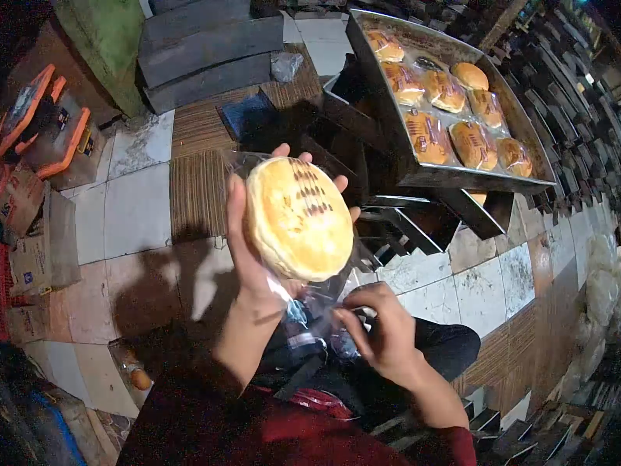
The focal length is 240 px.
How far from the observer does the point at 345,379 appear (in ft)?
1.23

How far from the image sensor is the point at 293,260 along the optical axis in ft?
0.56

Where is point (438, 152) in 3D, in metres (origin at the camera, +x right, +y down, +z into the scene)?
(0.182, -0.115, 0.291)

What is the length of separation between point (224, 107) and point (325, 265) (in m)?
1.15

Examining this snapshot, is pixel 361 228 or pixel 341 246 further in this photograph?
pixel 361 228

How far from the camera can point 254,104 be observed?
1035 mm

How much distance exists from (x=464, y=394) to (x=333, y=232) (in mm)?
1354

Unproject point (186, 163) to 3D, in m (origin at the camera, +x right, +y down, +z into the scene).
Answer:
(-0.549, -0.309, 0.923)

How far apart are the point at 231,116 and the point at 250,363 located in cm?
109.2

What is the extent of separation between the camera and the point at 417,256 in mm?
976

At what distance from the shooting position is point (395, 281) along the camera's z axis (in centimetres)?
93.3

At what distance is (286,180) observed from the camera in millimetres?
193

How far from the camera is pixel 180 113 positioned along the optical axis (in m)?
0.98

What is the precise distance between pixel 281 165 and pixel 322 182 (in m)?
0.04

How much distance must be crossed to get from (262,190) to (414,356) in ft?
0.79

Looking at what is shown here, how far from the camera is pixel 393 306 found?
0.20 metres

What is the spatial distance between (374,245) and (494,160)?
49.8cm

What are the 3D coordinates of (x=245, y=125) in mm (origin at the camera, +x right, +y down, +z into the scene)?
(-306, -509, 1012)

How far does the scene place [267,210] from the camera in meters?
0.17
